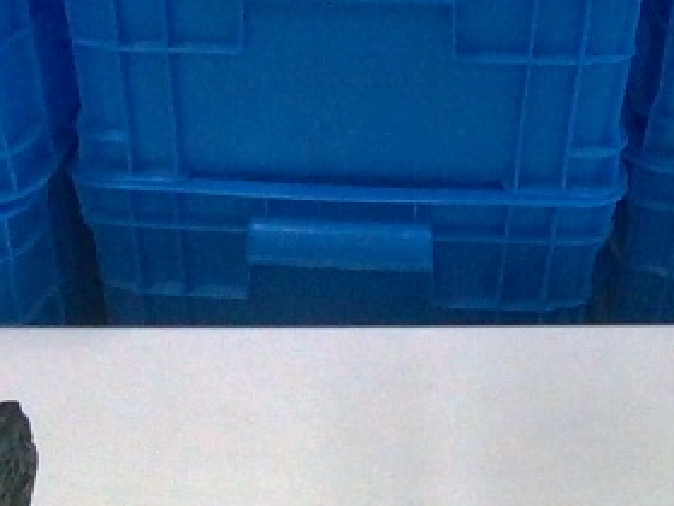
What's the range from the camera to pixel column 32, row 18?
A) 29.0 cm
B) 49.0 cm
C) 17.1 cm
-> B
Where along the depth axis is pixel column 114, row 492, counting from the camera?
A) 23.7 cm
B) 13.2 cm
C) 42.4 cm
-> C
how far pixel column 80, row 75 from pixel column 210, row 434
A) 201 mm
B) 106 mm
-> A
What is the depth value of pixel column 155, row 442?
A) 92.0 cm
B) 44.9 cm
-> B
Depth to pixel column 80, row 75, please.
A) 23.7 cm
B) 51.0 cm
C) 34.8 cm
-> B
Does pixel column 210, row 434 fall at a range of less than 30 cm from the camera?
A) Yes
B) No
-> B
